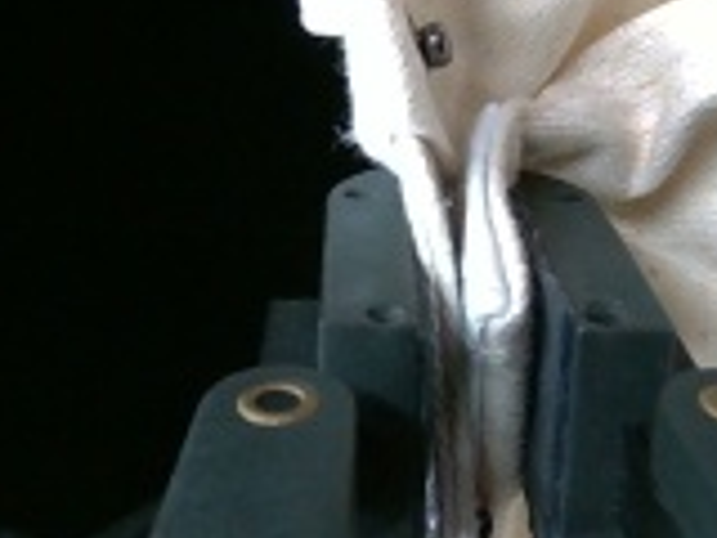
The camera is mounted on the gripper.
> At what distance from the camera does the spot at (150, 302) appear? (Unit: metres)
1.220
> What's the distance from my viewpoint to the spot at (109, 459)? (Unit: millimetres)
1245
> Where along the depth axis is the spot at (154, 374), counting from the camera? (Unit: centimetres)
124.5
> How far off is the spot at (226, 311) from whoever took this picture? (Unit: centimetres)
126.9
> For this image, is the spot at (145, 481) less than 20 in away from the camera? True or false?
False.
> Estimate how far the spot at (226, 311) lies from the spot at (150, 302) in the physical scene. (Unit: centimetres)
10.2
